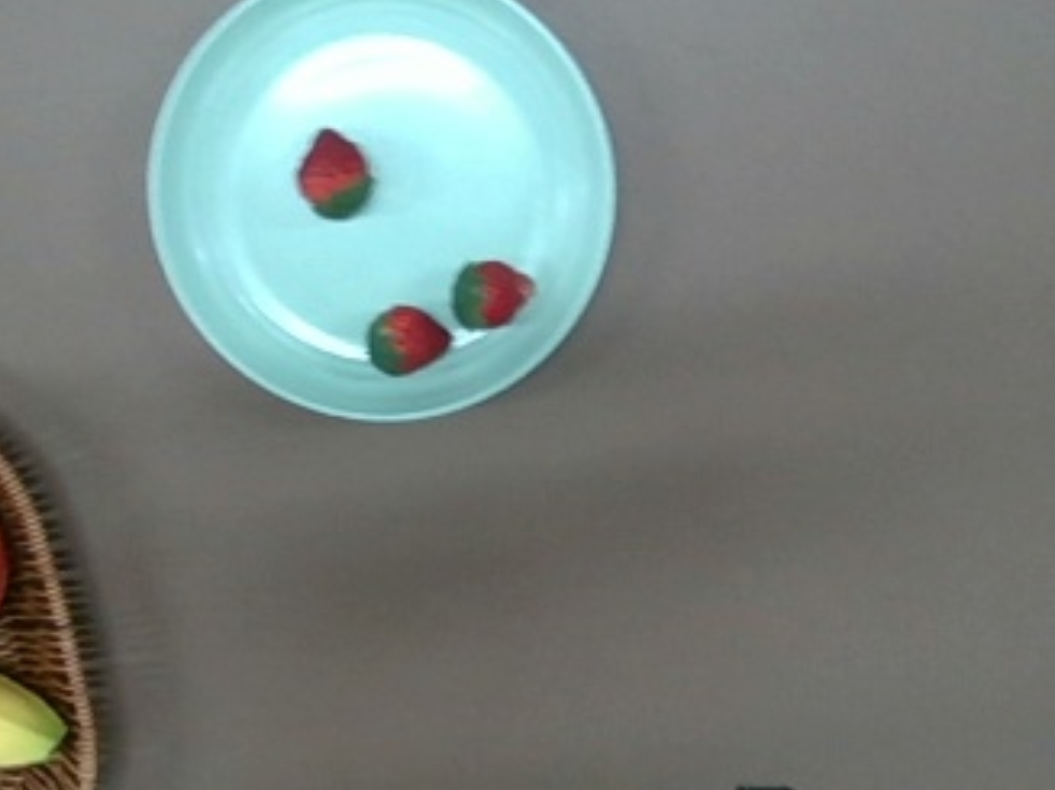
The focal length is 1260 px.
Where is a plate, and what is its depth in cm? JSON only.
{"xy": [475, 117], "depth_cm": 54.5}
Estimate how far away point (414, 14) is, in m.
0.535
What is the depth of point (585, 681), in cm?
59.1
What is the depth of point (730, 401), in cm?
56.7
